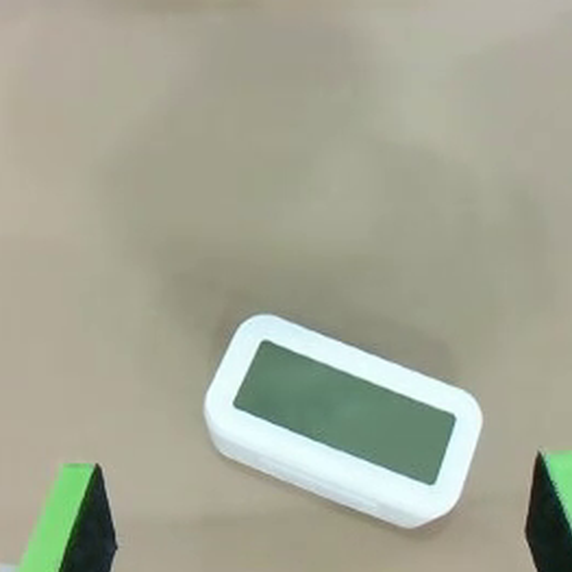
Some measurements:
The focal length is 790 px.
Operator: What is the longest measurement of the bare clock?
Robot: Roughly 13.6 cm at its longest.
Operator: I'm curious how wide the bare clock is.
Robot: I'd say 7.6 cm.
